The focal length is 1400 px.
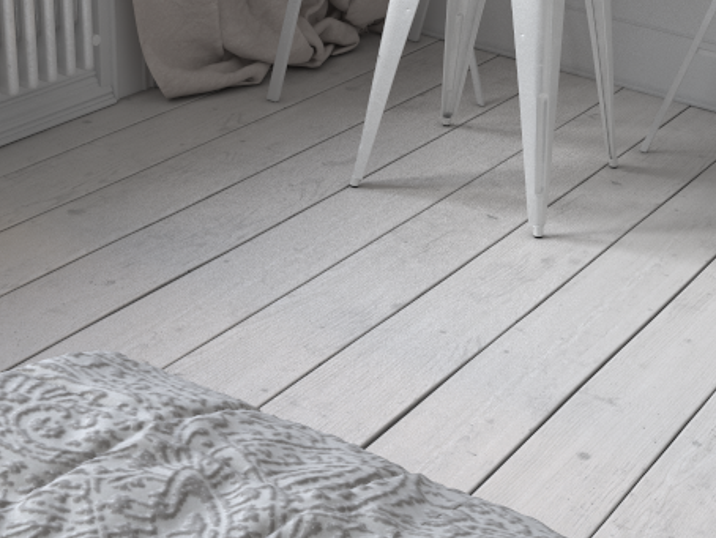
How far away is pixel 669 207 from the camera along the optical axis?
8.82ft

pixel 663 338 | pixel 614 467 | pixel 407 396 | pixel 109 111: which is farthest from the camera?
pixel 109 111

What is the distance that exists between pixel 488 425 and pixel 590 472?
0.17m

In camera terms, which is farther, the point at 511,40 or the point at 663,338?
the point at 511,40

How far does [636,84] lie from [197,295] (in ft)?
4.62

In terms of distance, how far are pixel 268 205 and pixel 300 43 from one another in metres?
0.68

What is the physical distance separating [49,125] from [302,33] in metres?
0.61

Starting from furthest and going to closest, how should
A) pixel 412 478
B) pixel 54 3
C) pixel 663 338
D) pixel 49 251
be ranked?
pixel 54 3, pixel 49 251, pixel 663 338, pixel 412 478

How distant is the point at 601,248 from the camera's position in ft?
8.27

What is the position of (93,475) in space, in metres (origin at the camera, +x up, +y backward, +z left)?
(-0.13, -0.89, 0.16)

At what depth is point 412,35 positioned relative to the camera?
3510 millimetres

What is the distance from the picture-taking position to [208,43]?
3.11 meters

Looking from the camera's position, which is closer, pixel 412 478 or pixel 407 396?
pixel 412 478

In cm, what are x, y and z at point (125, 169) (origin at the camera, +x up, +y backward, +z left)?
(19, -275, 44)

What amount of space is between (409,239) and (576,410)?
0.59 meters

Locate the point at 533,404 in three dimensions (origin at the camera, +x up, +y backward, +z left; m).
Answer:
(-0.20, -2.06, -0.26)

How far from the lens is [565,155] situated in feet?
9.51

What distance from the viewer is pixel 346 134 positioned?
2.95 m

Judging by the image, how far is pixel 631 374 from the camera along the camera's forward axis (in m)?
2.14

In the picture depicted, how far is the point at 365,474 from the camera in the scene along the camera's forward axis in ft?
3.05

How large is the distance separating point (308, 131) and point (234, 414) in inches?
78.6

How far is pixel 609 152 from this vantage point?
2853 millimetres
